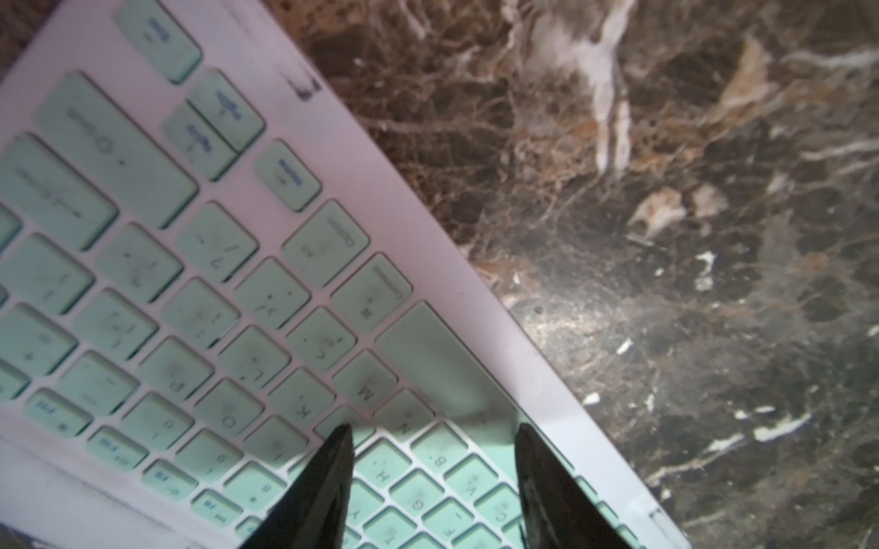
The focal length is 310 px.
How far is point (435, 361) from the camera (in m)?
0.092
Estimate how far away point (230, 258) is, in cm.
7.7
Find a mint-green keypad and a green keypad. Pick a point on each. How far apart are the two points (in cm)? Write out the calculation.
Mint-green keypad: pixel (89, 130), depth ≈ 6.6 cm
Green keypad: pixel (96, 384), depth ≈ 8.5 cm
Gap in the image plane ≈ 6.1 cm
Depth gap = 8.5 - 6.6 = 1.9 cm
Total distance = sqrt(gap in the image plane^2 + depth gap^2) = sqrt(6.1^2 + 1.9^2) = 6.4 cm
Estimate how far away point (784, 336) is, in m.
0.104
